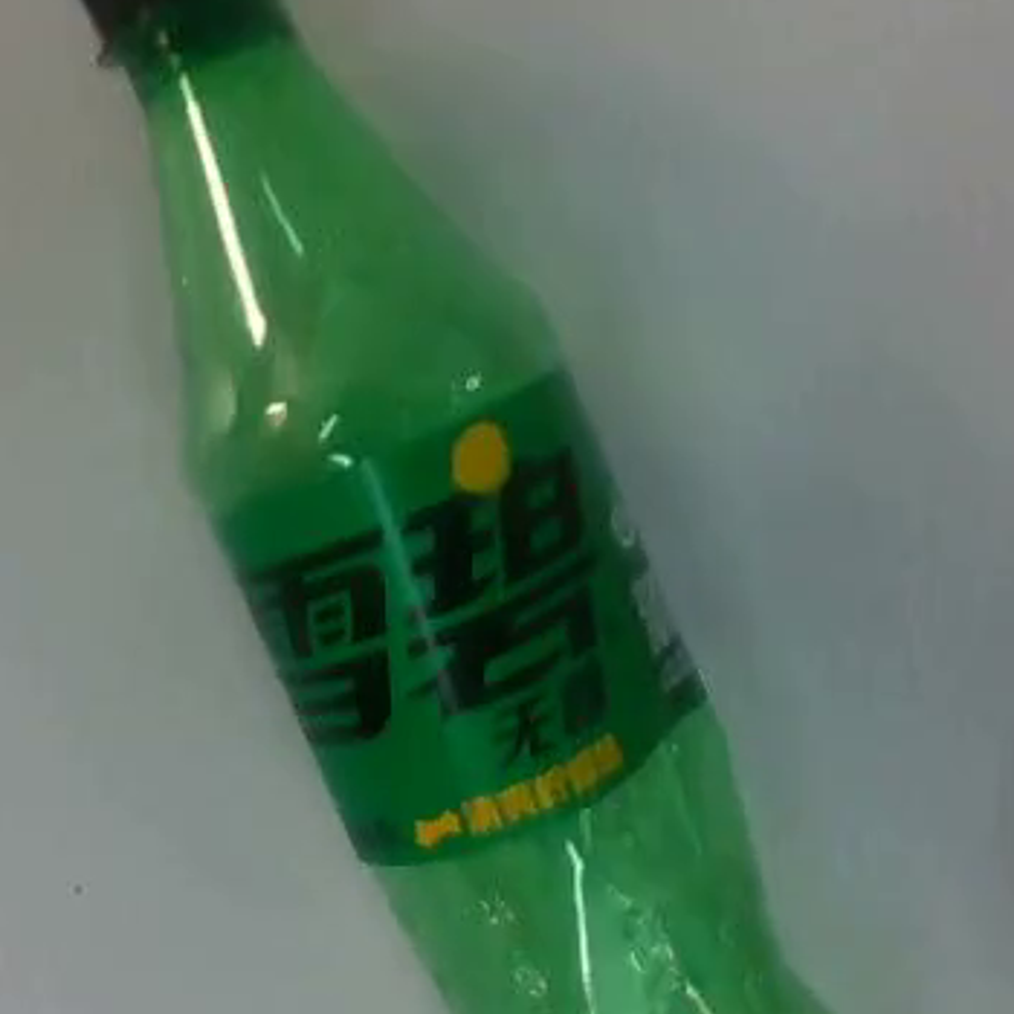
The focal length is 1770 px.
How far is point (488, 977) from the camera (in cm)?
27.5
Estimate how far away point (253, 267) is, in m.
0.262
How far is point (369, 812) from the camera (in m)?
0.267
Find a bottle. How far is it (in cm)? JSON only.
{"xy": [395, 464], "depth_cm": 24.9}
